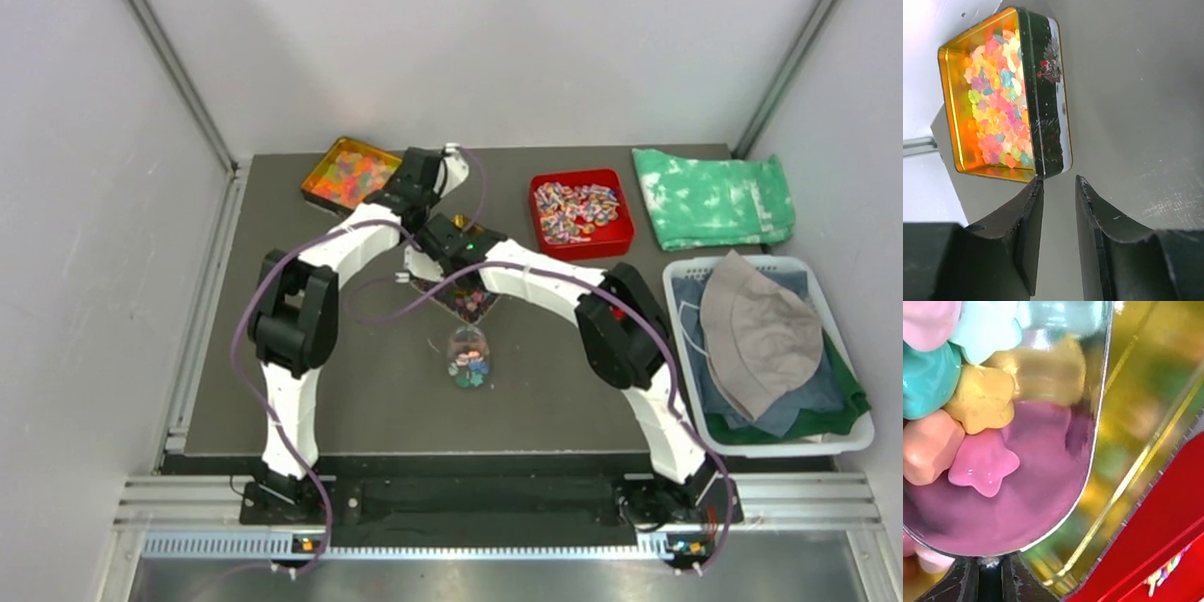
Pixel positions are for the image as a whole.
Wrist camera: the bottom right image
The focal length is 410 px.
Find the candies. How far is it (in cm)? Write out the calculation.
Position in the image: (971, 399)
Edge pixels: (967, 434), (999, 368)
Size in the image = √((999 - 967)² + (434 - 368)²) = 73 px
Real size ≈ 2.2 cm
Depth = focal length × real size / size in the image = 410 × 2.2 / 73 = 12.4 cm
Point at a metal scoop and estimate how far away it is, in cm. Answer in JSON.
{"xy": [994, 504], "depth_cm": 12.5}
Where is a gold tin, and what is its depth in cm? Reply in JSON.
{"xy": [1171, 370], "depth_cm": 17.7}
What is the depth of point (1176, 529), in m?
0.267
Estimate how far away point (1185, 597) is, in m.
0.421
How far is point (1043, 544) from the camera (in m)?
0.217
